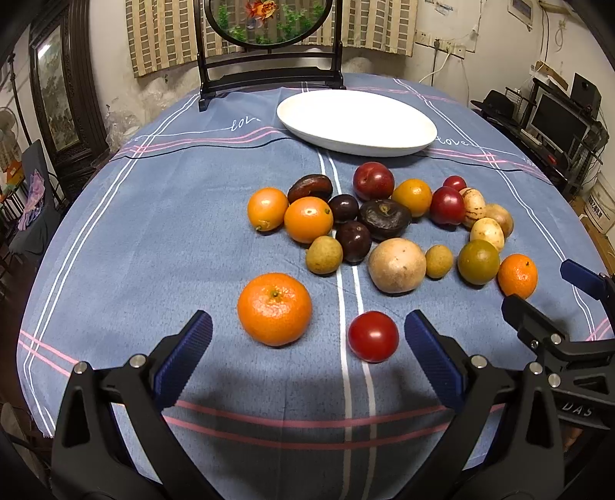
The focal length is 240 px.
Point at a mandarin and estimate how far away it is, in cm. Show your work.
Pixel: (274, 309)
Opposite edges: (241, 291), (307, 326)
Apparent size = sqrt((307 - 241)^2 + (326 - 291)^2) = 75 px
True size: about 4.3 cm
Depth = focal length * true size / apparent size = 240 * 4.3 / 75 = 13.8 cm
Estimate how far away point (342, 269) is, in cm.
18.4
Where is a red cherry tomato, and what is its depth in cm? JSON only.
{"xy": [373, 337], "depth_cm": 12.3}
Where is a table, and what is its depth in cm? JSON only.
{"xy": [115, 269], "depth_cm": 17.6}
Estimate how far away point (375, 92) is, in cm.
49.5
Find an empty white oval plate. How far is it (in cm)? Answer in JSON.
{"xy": [357, 119], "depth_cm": 36.4}
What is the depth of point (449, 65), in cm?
87.1
